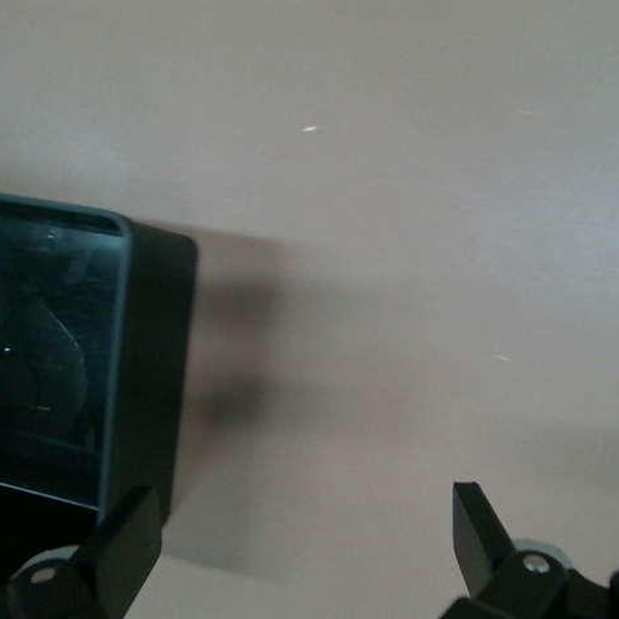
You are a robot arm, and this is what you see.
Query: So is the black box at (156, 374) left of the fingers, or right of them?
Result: Left
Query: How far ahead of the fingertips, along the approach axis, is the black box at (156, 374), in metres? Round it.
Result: About 0.14 m
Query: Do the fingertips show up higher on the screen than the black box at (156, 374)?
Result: No
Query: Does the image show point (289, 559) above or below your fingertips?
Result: Below
